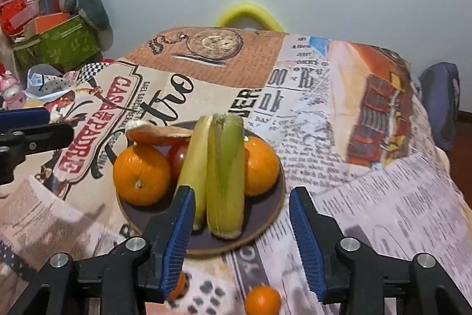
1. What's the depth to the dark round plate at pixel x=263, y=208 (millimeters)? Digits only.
275
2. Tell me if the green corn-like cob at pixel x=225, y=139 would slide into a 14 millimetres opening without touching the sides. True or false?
false
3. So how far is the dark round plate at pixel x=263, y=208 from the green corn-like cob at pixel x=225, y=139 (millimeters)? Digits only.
97
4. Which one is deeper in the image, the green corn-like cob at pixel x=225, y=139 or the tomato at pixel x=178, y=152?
tomato
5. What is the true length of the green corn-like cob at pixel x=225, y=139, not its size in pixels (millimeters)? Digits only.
113
